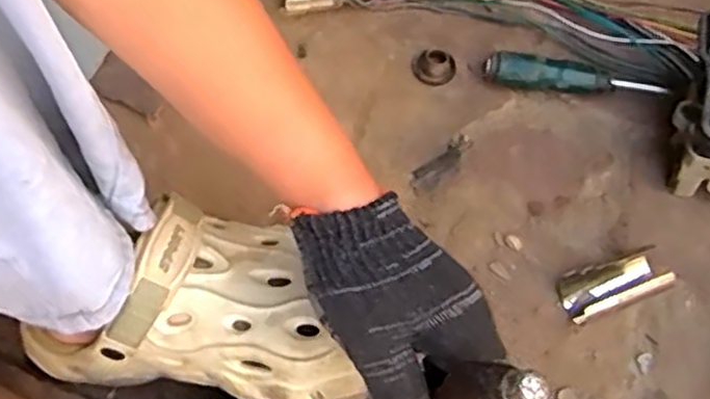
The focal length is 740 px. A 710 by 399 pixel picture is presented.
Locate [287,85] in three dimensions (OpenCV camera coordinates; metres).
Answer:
(-0.030, -0.050, 0.329)

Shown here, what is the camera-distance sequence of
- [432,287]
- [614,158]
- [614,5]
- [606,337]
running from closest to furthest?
1. [432,287]
2. [606,337]
3. [614,158]
4. [614,5]

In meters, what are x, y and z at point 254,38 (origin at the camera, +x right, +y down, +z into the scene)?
(-0.044, -0.070, 0.324)

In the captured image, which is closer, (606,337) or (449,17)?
(606,337)

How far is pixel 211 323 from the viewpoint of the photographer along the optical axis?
418mm

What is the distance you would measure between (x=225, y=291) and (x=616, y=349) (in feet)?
0.933

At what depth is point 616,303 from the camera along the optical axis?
0.516 metres

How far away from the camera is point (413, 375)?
332 mm

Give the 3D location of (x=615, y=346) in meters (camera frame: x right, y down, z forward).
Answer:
(0.185, 0.104, 0.529)

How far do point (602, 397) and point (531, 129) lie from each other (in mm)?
216

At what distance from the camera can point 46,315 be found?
403 millimetres

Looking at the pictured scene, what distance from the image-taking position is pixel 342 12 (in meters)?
0.646

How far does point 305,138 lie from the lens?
0.330 meters

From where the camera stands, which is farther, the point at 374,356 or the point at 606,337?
the point at 606,337

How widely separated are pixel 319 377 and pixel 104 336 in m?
0.131

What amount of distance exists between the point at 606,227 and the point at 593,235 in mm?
14

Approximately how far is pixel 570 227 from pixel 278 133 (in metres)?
0.315

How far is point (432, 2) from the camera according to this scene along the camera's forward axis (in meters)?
0.660

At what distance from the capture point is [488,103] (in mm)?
620

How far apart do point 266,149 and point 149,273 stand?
12.9cm

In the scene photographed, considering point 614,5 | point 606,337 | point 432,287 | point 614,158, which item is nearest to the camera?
point 432,287

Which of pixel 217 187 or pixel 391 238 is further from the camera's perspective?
pixel 217 187

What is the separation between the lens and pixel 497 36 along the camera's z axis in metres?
0.645
